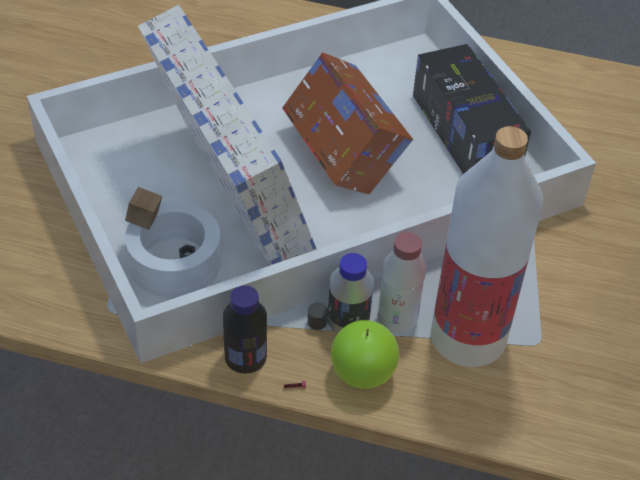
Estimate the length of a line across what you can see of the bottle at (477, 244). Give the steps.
True size ≈ 8.4 cm
Edges: (447, 238), (529, 254)
Apparent size = √((529 − 447)² + (254 − 238)²) = 84 px
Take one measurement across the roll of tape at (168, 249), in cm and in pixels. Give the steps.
True size ≈ 10.8 cm
Edges: (126, 249), (220, 249)
Apparent size = 220 − 126 = 94 px
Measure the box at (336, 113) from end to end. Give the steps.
True size ≈ 17.0 cm
Edges: (306, 75), (384, 175)
Apparent size = √((384 − 306)² + (175 − 75)²) = 127 px
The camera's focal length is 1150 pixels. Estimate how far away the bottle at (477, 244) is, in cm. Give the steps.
Distance from the camera = focal length × true size ÷ apparent size = 1150 × 8.4 ÷ 84 = 115.0 cm
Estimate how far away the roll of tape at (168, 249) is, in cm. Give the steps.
Distance from the camera = focal length × true size ÷ apparent size = 1150 × 10.8 ÷ 94 = 132.1 cm
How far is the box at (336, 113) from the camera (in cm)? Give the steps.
Distance from the camera = focal length × true size ÷ apparent size = 1150 × 17.0 ÷ 127 = 153.9 cm
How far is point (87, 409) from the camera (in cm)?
204.2
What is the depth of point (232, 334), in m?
1.233
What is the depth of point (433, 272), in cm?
138.9
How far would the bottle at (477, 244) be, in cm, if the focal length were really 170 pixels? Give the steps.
Distance from the camera = focal length × true size ÷ apparent size = 170 × 8.4 ÷ 84 = 17.0 cm
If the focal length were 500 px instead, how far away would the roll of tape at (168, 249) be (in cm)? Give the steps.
Distance from the camera = focal length × true size ÷ apparent size = 500 × 10.8 ÷ 94 = 57.4 cm
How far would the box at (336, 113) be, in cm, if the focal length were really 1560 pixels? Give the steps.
Distance from the camera = focal length × true size ÷ apparent size = 1560 × 17.0 ÷ 127 = 208.8 cm
